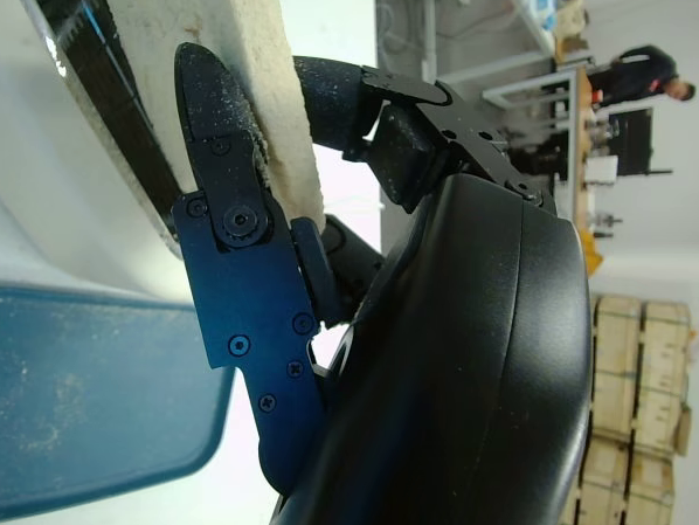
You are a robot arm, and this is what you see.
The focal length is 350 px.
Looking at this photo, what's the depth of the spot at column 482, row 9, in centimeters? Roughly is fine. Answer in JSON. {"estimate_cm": 245}
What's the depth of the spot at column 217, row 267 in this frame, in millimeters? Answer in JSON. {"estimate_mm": 70}
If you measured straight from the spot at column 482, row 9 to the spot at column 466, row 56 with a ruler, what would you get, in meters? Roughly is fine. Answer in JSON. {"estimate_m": 0.35}
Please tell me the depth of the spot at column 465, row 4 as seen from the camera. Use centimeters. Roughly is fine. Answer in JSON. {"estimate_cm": 235}
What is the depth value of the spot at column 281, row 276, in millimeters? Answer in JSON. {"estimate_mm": 70}
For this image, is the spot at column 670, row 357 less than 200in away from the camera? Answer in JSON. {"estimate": true}
